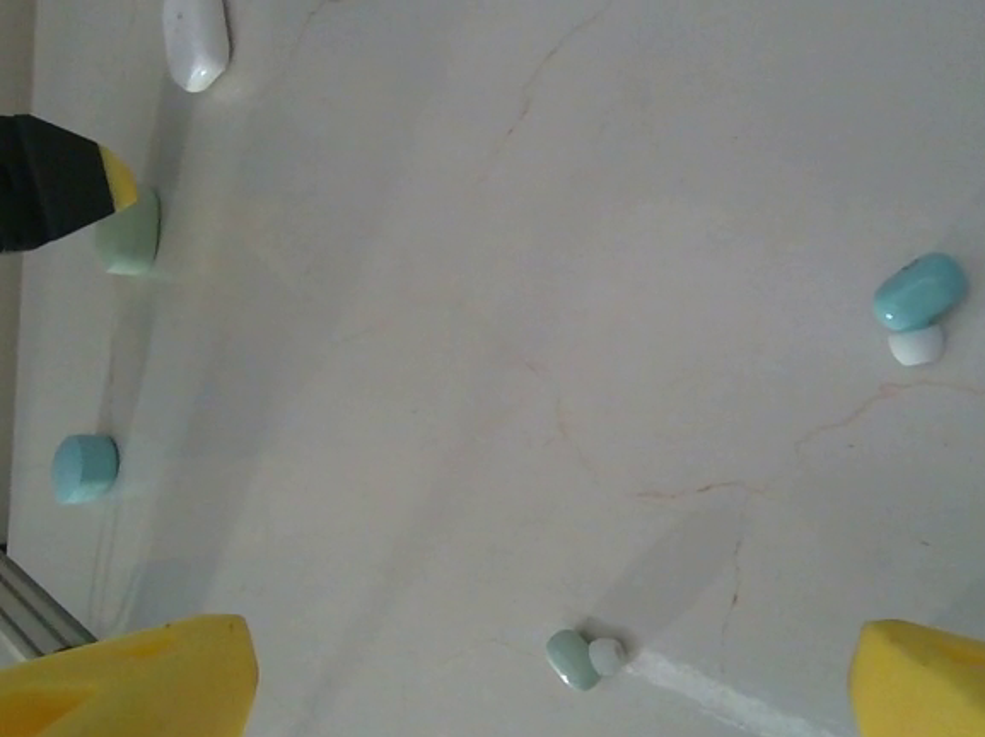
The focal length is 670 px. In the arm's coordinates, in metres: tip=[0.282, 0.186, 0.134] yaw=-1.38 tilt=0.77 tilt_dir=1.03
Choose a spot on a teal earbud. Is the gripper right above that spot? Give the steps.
Teal earbud: at (919, 294)
Spot straight below the gripper: (799, 533)
Error right in the image ≈ 0.033 m
Error up in the image ≈ 0.064 m
Image right, in the arm's axes = (cos(yaw), sin(yaw)) = (cos(-1.38), sin(-1.38)) = (0.190, -0.982)
Image up, in the arm's axes = (-sin(yaw), cos(yaw)) = (0.982, 0.190)
Move = error right × image right + error up × image up = 0.033 × (0.190, -0.982) + 0.064 × (0.982, 0.190) = (0.069, -0.020) m
Goal = tip + move = (0.282, 0.186) + (0.069, -0.020) = (0.351, 0.166) m
Length of the move = √(0.069² + (-0.020)²) = 0.072 m
Lined up (within 0.02 m)? 0.072 ≥ 0.02, so no
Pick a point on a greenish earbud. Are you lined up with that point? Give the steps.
Greenish earbud: at (574, 657)
Spot straight below the gripper: (799, 533)
Error right in the image ≈ -0.072 m
Error up in the image ≈ -0.048 m
Image right, in the arm's axes = (cos(yaw), sin(yaw)) = (cos(-1.38), sin(-1.38)) = (0.190, -0.982)
Image up, in the arm's axes = (-sin(yaw), cos(yaw)) = (0.982, 0.190)
Move = error right × image right + error up × image up = -0.072 × (0.190, -0.982) + (-0.048) × (0.982, 0.190) = (-0.061, 0.062) m
Goal = tip + move = (0.282, 0.186) + (-0.061, 0.062) = (0.221, 0.248) m
Length of the move = √((-0.061)² + 0.062²) = 0.087 m
Lined up (within 0.02 m)? 0.087 ≥ 0.02, so no
